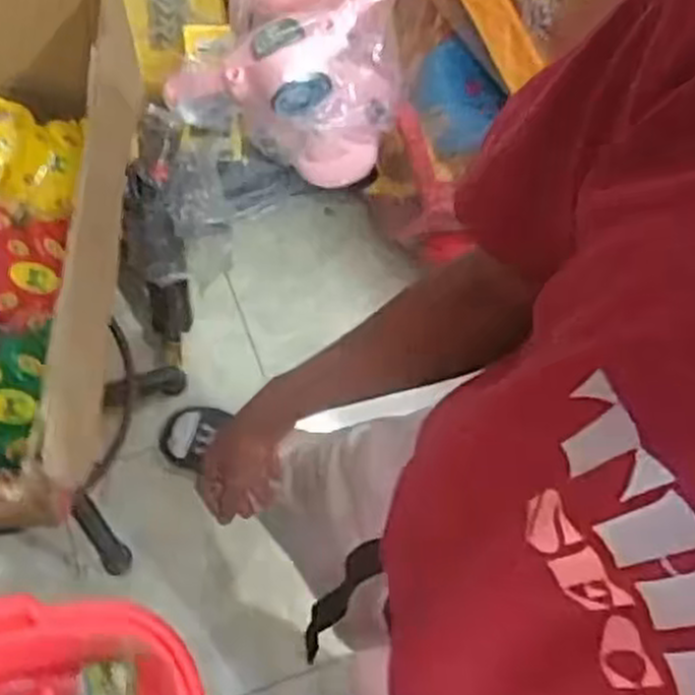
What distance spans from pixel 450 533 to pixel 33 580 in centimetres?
112.3

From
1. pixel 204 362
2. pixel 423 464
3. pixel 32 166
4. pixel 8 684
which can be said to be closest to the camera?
pixel 423 464

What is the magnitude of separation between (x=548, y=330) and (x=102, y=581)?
1.207m

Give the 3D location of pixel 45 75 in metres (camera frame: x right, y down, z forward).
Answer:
(-0.320, -0.287, 0.789)

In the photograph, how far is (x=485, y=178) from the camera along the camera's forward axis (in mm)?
371

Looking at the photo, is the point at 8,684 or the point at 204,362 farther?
the point at 204,362

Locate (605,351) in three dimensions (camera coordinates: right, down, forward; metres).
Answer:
(0.077, -0.001, 0.270)

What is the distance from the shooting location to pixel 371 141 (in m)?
1.263

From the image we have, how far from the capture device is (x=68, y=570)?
1.326 metres

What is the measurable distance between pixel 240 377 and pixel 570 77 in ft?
3.809

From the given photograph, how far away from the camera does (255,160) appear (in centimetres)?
130.9

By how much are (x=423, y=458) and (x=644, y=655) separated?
158 millimetres

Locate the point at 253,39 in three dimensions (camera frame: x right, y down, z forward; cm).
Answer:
(-12.6, -41.9, 104.2)

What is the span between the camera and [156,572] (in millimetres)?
1392

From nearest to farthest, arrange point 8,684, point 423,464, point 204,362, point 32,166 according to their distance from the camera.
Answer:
point 423,464
point 8,684
point 32,166
point 204,362

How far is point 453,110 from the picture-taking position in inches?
55.62

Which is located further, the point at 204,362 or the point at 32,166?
the point at 204,362

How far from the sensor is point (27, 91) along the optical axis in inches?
31.55

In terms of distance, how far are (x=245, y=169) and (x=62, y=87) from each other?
1.742ft

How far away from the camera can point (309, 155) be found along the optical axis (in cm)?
125.4

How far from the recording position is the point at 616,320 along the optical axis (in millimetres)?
265

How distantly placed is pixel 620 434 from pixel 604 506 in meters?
0.025
